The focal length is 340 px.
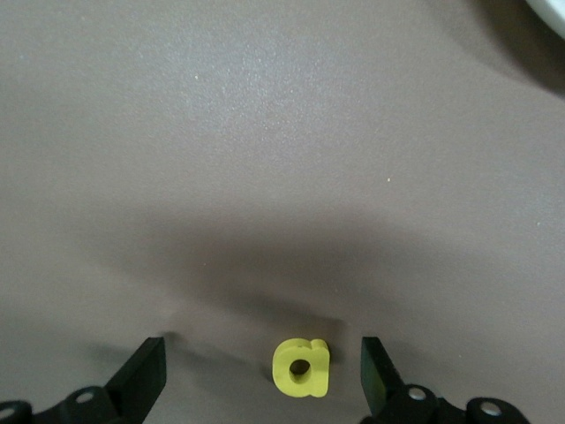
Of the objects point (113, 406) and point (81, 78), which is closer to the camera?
point (113, 406)

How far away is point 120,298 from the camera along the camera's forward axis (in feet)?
0.50

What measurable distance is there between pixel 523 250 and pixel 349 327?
0.09m

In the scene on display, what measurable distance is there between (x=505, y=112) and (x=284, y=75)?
0.09 meters

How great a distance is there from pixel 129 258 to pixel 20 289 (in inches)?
2.00

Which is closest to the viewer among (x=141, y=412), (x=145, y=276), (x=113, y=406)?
(x=113, y=406)

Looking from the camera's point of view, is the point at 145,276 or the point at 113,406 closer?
the point at 113,406

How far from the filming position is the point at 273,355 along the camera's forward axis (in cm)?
15.7

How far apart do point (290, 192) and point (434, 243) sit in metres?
0.07

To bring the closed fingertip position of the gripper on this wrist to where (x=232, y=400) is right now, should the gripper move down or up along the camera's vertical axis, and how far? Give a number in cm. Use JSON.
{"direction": "down", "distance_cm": 2.5}

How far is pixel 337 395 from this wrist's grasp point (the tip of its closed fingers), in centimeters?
4.2

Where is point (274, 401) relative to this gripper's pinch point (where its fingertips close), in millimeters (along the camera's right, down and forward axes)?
(5, 26, -3)

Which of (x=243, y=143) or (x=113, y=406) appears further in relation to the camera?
(x=243, y=143)

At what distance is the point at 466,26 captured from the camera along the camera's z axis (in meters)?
0.14

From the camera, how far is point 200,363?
0.16 metres

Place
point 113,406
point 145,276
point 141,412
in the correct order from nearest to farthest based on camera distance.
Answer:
point 113,406, point 141,412, point 145,276

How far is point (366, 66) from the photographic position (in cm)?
13.9

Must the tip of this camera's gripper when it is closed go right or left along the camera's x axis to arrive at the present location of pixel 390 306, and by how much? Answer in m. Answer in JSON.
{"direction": "right", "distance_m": 0.058}

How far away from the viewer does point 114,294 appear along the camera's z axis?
0.15m

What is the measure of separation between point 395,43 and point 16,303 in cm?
19.7

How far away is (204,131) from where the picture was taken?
0.14 m

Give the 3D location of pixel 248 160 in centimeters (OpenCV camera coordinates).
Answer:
(-1.5, -2.3, 14.4)

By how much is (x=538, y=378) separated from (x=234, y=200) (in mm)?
166

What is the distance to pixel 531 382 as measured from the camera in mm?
162

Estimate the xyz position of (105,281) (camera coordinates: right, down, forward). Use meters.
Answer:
(-0.079, 0.029, 0.150)

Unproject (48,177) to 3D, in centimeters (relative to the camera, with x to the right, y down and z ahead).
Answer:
(-10.0, -1.6, 14.3)

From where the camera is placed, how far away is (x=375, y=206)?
148 millimetres
